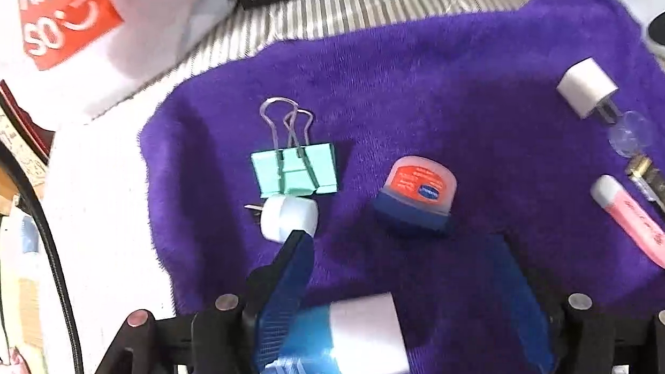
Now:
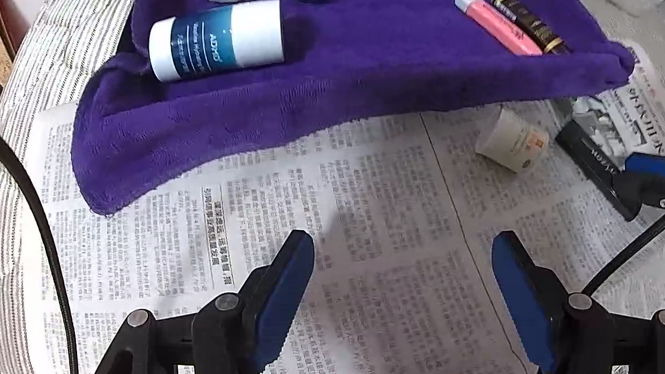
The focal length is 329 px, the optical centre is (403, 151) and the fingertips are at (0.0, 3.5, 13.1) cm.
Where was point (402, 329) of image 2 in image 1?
out of view
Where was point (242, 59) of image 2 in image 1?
out of view
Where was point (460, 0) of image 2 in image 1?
[599, 193]
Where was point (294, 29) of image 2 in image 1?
[406, 296]
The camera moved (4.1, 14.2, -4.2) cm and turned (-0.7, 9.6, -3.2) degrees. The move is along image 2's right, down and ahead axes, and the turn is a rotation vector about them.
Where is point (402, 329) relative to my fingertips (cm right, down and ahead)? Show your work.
Match in image 1: out of view, so can't triangulate
Estimated depth: about 13.0 cm
Right of the camera: about 0.0 cm
Down from the camera: about 7.8 cm
From the fingertips = (right, down, depth) - fingertips = (0.0, 7.8, 13.0) - (0.0, 3.5, 13.1) = (0.0, 4.3, -0.1) cm
Between the fingers? no
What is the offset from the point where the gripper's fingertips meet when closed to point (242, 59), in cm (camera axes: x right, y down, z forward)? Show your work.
Match in image 1: out of view, so can't triangulate
Estimated depth: about 15.3 cm
Right of the camera: about -8.4 cm
Down from the camera: about -4.8 cm
From the fingertips = (right, down, depth) - fingertips = (-8.4, -4.8, 15.3) - (0.0, 3.5, 13.1) = (-8.4, -8.3, 2.2) cm
Between the fingers? no
